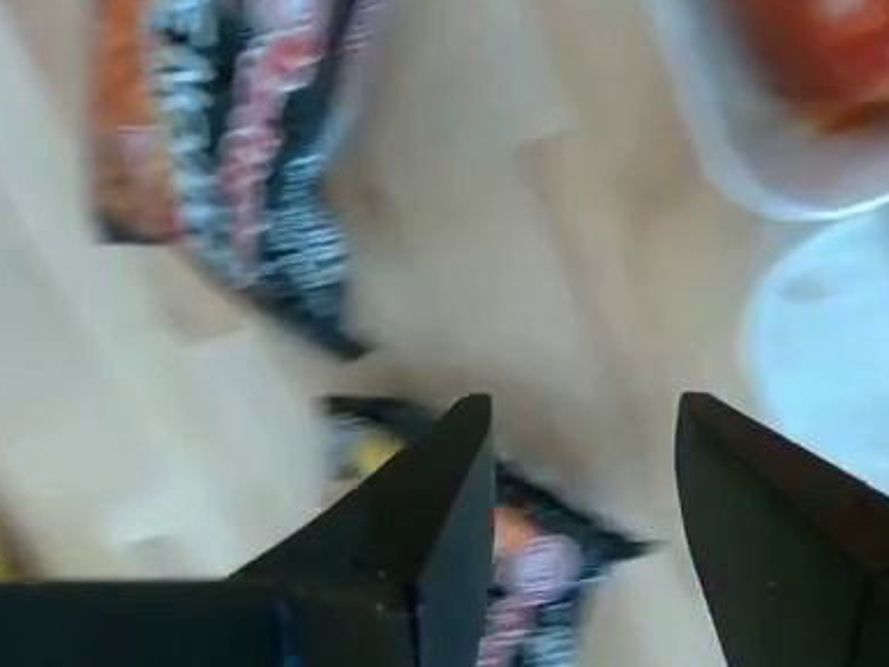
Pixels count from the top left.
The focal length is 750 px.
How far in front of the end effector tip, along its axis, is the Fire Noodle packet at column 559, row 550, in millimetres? about 116 millimetres
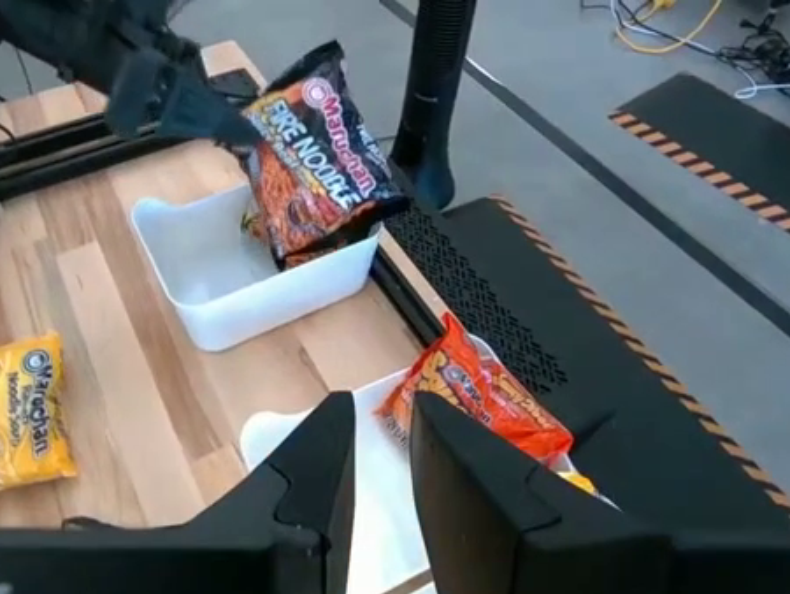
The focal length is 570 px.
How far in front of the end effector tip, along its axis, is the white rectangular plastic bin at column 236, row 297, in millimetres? about 339 millimetres
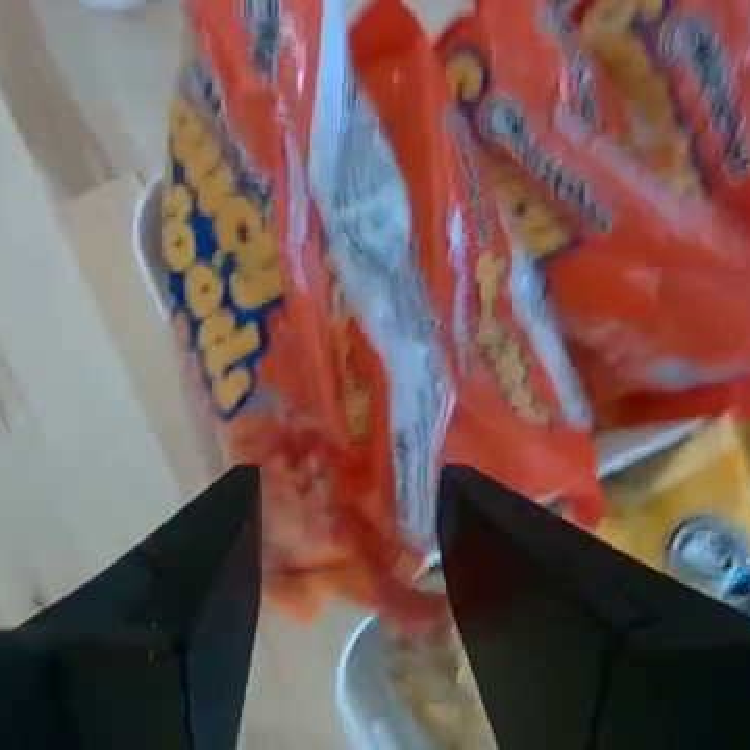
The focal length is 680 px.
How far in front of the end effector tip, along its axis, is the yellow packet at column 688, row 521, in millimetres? about 66 millimetres
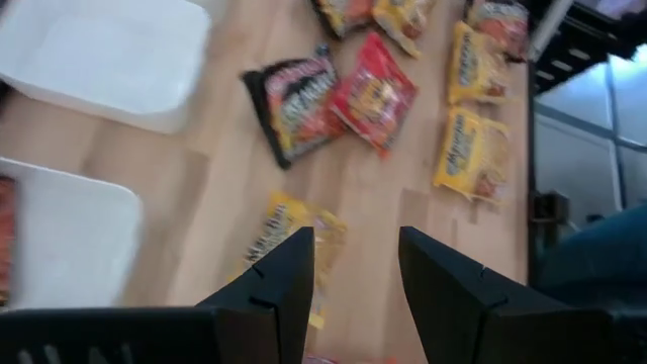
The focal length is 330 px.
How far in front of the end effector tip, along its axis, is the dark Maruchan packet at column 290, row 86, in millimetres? about 330 millimetres
